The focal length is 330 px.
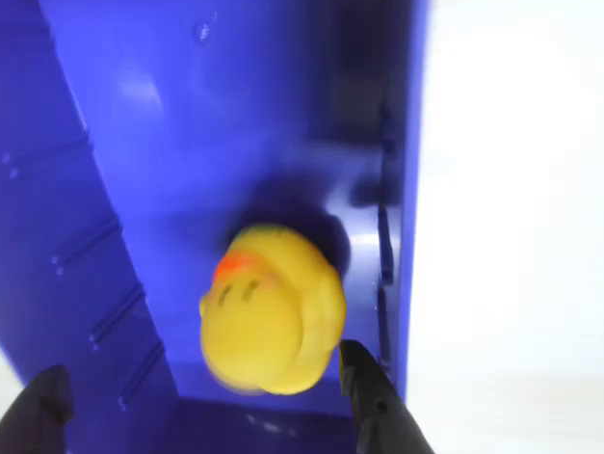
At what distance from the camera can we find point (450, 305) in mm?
149

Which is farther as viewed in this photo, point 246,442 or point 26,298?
point 246,442

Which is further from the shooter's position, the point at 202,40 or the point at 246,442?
the point at 246,442

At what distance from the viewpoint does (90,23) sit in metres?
0.13

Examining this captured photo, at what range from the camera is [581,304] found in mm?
140

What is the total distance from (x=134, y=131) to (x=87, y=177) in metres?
0.03

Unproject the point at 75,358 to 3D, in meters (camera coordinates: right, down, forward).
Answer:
(-0.097, 0.056, 0.133)

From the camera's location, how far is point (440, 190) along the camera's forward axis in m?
0.14

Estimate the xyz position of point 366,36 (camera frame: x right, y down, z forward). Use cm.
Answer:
(2.1, -6.4, 11.9)

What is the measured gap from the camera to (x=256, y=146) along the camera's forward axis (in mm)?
137

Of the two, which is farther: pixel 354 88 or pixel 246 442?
pixel 246 442

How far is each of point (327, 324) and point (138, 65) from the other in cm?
12.4

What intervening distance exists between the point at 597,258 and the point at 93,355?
0.21m

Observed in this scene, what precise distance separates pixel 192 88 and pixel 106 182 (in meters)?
0.06

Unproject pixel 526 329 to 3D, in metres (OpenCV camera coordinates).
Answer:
(0.094, 0.043, 0.146)

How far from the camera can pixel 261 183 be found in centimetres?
14.1

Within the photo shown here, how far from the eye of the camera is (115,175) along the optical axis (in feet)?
0.49

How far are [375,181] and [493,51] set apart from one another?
0.188 ft

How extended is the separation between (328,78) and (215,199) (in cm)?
6.7

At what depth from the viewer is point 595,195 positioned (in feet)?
0.43

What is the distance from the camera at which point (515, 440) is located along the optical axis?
0.16 metres
